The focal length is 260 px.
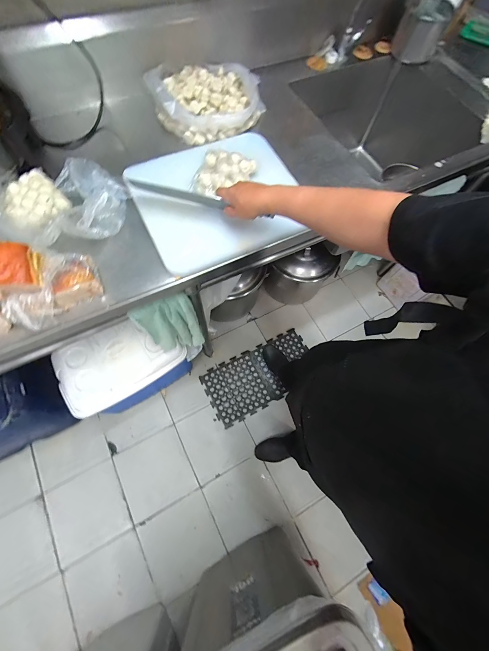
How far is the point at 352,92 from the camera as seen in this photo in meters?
1.009

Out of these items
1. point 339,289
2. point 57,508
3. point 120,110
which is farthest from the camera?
point 339,289

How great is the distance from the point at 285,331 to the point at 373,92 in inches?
42.56

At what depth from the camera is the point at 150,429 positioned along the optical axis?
1.242 meters

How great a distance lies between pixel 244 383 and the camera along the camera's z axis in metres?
1.343

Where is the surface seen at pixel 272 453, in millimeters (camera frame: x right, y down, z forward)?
(131, 593, 1199)

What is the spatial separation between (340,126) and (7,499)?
2203mm

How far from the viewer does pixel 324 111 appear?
1.106 metres

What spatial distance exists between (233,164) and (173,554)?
4.753ft

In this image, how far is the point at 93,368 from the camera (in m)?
0.962

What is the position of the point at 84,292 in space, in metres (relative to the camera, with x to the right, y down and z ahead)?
(-0.324, -0.067, 0.524)

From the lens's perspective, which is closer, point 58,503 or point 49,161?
point 49,161

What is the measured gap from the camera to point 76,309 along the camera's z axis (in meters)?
0.539

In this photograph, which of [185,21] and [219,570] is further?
[219,570]

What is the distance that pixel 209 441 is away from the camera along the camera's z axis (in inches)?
48.73

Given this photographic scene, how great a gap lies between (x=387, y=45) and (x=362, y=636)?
1709 mm

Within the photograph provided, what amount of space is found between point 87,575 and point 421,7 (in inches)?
94.26

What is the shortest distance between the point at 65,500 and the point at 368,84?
2.121m

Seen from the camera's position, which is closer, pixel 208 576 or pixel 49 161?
pixel 49 161

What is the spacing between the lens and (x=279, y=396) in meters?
1.315

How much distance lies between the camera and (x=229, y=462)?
1.207 metres

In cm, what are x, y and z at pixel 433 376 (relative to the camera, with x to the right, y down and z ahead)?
(18.3, 4.9, 24.9)

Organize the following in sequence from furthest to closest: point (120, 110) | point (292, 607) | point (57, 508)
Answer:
point (57, 508), point (120, 110), point (292, 607)
